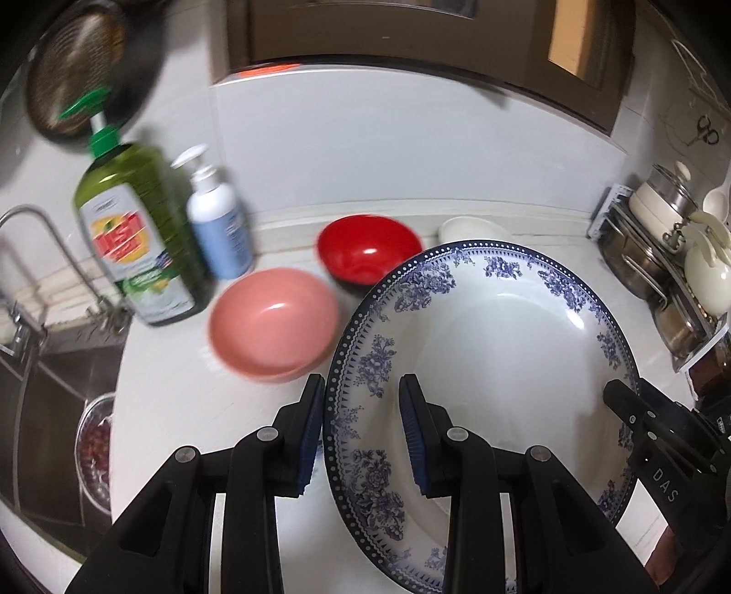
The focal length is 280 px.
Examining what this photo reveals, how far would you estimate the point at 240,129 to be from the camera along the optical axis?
24.6cm

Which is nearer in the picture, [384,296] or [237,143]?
[384,296]

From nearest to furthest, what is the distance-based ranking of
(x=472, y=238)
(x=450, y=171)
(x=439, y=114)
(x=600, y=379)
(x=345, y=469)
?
(x=345, y=469), (x=600, y=379), (x=439, y=114), (x=450, y=171), (x=472, y=238)

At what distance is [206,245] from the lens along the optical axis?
28.0 cm

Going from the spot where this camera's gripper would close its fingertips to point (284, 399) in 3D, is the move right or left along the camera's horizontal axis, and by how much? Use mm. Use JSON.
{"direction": "left", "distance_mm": 75}

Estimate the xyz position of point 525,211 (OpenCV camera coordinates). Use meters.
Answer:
(0.293, -0.179, 0.421)

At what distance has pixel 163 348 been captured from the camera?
10.91 inches

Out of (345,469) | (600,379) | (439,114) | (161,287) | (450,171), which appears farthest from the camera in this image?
(450,171)

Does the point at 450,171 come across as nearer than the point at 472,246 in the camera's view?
No

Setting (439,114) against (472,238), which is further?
(472,238)

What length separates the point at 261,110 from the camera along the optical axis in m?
0.23

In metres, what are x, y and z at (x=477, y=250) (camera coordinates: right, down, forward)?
(0.071, -0.037, 0.159)

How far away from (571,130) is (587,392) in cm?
43.2

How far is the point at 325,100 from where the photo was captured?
244 millimetres

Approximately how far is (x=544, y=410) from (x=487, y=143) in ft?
1.16

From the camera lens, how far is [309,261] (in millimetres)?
373

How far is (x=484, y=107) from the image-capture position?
10.62 inches

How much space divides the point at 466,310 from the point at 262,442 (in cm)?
12.8

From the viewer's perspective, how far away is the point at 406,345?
0.452 ft

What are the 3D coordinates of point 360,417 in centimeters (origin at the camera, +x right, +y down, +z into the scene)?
(-0.1, 4.6, 11.4)

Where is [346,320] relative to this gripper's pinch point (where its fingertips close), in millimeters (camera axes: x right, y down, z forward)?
(-18, -24, 185)

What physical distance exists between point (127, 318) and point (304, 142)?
0.35m

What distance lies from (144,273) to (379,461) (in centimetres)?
28.0

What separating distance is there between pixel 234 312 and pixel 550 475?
291mm

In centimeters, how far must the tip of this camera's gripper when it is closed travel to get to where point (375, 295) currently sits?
4.4

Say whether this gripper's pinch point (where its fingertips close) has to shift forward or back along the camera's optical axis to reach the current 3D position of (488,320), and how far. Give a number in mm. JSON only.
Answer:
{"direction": "forward", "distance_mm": 25}

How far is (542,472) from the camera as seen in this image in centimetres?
5.6
